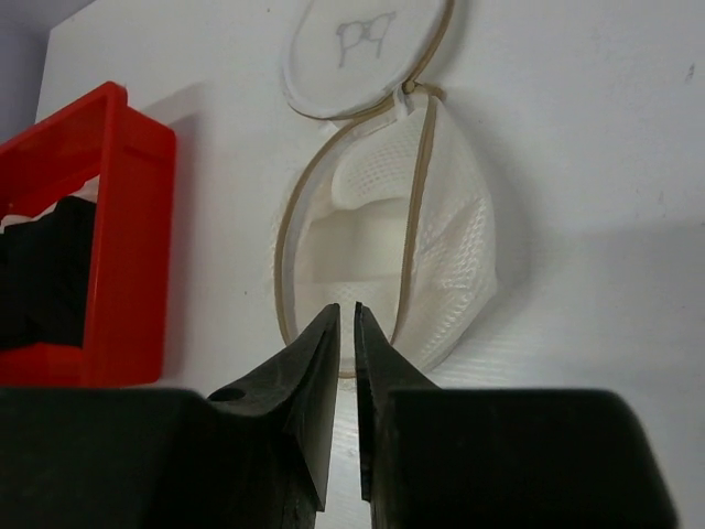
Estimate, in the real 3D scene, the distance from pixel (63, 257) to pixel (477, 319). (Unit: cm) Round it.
45 cm
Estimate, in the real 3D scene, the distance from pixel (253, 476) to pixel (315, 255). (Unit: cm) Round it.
23 cm
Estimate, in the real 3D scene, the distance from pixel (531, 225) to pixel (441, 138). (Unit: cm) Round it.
7 cm
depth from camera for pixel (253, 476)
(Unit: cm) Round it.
6 cm
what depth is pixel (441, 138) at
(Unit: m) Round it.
0.24 m
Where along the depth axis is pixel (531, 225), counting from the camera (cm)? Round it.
26 cm
